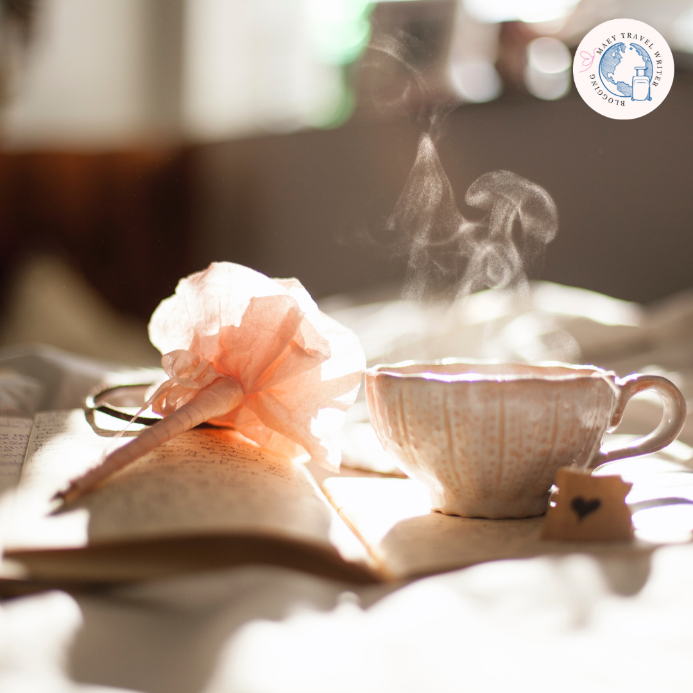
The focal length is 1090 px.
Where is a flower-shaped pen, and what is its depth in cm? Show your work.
Pixel: (244, 369)
Edge pixels: (59, 493), (357, 337)
Span in pixels = √((357 − 59)² + (493 − 337)²) = 336 px
Physical span ≈ 13.8 cm
Depth = focal length × physical span ÷ span in pixels = 1090 × 13.8 ÷ 336 = 44.8 cm
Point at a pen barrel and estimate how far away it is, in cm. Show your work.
Pixel: (163, 432)
Edge pixels: (62, 496), (240, 384)
Span in pixels = √((240 − 62)² + (496 − 384)²) = 210 px
Physical span ≈ 7.9 cm
Depth = focal length × physical span ÷ span in pixels = 1090 × 7.9 ÷ 210 = 41.0 cm
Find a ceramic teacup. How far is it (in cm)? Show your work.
Pixel: (504, 428)
Edge pixels: (377, 431), (684, 417)
Span in pixels = √((684 − 377)² + (431 − 417)²) = 307 px
Physical span ≈ 11.3 cm
Depth = focal length × physical span ÷ span in pixels = 1090 × 11.3 ÷ 307 = 40.1 cm
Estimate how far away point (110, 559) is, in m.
0.352
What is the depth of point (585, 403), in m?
0.397
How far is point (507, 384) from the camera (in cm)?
39.3
